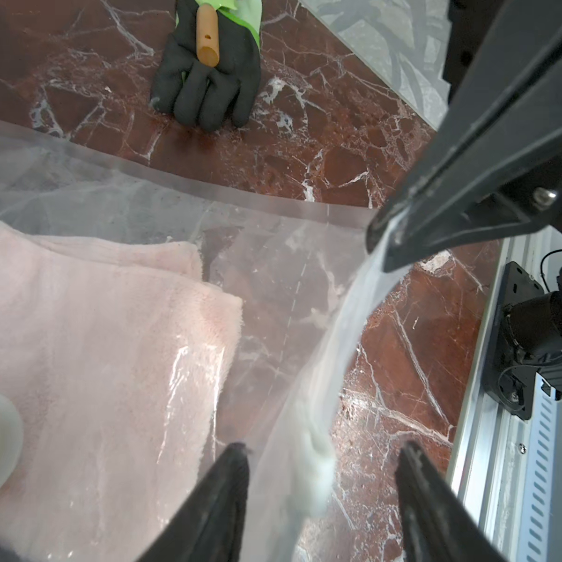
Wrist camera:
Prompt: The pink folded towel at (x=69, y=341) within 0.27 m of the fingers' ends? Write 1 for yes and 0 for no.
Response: 1

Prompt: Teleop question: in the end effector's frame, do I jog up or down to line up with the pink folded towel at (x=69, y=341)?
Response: down

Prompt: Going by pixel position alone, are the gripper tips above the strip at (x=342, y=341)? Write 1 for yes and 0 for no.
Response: 0

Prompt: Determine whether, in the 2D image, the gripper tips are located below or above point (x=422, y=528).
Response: above

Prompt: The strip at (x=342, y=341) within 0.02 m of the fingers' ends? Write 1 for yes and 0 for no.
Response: 0

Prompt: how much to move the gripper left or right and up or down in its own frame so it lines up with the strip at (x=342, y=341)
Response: right: 0.006 m, up: 0.031 m

